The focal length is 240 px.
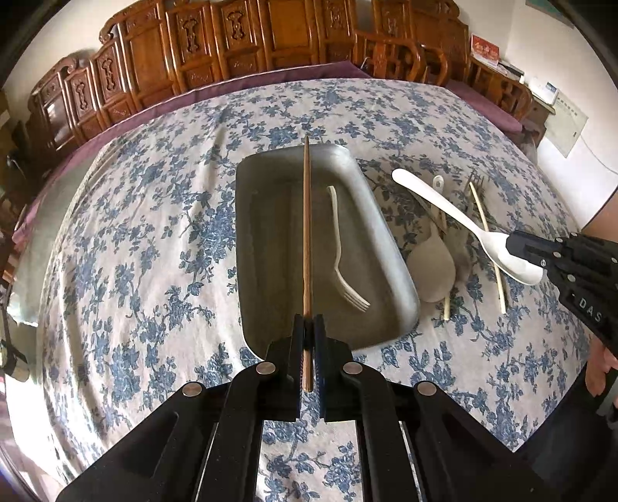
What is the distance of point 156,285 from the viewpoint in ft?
0.724

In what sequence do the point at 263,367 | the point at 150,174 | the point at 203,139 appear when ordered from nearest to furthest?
the point at 263,367, the point at 150,174, the point at 203,139

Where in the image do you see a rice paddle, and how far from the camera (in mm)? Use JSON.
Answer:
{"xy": [433, 267], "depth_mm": 210}

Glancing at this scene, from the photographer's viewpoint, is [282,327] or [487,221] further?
[487,221]

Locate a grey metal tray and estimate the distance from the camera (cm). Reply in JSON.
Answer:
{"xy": [270, 232], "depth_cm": 24.8}

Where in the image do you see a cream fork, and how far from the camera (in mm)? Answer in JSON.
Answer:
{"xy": [339, 247], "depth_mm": 231}

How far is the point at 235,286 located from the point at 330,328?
9.7cm

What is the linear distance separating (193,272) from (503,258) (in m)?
0.293

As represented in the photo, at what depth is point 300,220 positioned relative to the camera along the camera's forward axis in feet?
0.833

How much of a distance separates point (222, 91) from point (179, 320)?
3.158ft

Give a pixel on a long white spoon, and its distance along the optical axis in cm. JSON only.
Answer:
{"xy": [456, 216], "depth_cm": 16.4}

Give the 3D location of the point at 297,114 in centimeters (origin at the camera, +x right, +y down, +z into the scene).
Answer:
(-2.2, -27.7, 38.1)

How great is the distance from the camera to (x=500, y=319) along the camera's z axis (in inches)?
7.55

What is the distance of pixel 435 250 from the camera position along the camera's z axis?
0.703 ft

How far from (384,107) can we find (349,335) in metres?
0.456

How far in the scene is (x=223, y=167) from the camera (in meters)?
0.307

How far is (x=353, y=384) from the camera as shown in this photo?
0.247 feet

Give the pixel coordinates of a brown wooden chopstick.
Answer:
(307, 232)

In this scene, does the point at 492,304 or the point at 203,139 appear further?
the point at 203,139

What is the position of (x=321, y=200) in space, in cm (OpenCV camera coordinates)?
(1.5, -7.2, 26.6)

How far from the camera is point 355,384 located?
7.5cm

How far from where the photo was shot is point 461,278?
21.7 cm
